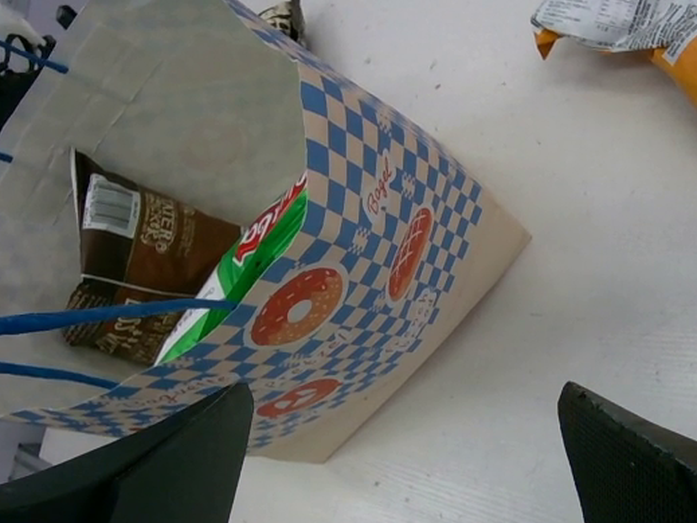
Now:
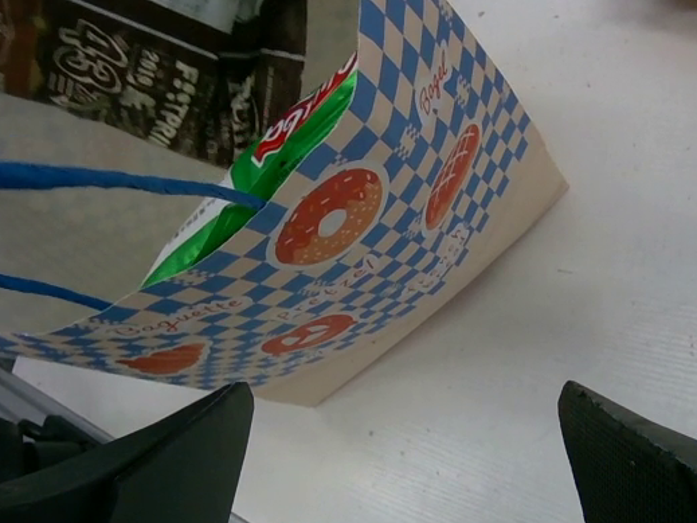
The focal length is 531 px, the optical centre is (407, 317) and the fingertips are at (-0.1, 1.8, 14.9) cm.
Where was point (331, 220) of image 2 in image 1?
[298, 309]
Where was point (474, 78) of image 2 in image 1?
[418, 171]
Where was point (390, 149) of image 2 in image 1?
[344, 250]
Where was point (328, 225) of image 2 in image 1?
[296, 313]
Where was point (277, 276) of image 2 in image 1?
[257, 355]
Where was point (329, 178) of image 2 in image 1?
[291, 279]
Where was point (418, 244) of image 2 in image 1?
[386, 314]
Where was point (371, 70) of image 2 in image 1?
[319, 196]
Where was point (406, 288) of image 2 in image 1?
[383, 350]
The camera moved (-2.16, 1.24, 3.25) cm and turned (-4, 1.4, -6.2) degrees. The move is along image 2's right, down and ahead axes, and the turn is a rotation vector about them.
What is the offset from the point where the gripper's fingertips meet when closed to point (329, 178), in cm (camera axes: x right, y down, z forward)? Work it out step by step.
Match in image 1: (291, 279)
Lens distortion: small
Without the rotation = (291, 279) rotated by (4, -1.4, 6.2) degrees = (283, 228)
Disparity in y = 228 - 178 = 50 px
Pixels from centre = 228 - 317 = -89 px
Depth = (focal length * move down - pixels from centre * move ahead) / disparity = (531 * 1.24 - (-89) * 3.25) / 50 = (658.44 - (-289.25)) / 50 = 947.69 / 50 = 19.0 cm
Right of the camera = (x - centre x) * depth / focal length = (329 - 407) * 19.0 / 531 = -2.8 cm
Down from the camera = (y - centre y) * depth / focal length = (178 - 317) * 19.0 / 531 = -5.0 cm
From the fingertips = (right, down, depth) - fingertips = (-2.8, -5.0, 19.0) - (-0.1, 1.8, 14.9) = (-2.7, -6.8, 4.1) cm
Would closing now pinch that exact spot? no
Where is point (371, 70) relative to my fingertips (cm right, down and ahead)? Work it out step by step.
Match in image 1: (319, 196)
Lens distortion: small
Without the rotation = (319, 196) rotated by (4, -1.4, 6.2) degrees = (320, 146)
Disparity in y = 146 - 70 = 76 px
Pixels from centre = 146 - 317 = -171 px
Depth = (focal length * move down - pixels from centre * move ahead) / disparity = (531 * 1.24 - (-171) * 3.25) / 76 = (658.44 - (-555.75)) / 76 = 1214.19 / 76 = 16.0 cm
Right of the camera = (x - centre x) * depth / focal length = (371 - 407) * 16.0 / 531 = -1.1 cm
Down from the camera = (y - centre y) * depth / focal length = (70 - 317) * 16.0 / 531 = -7.4 cm
From the fingertips = (right, down, depth) - fingertips = (-1.1, -7.4, 16.0) - (-0.1, 1.8, 14.9) = (-1.0, -9.2, 1.1) cm
Would closing now pinch that exact spot? no
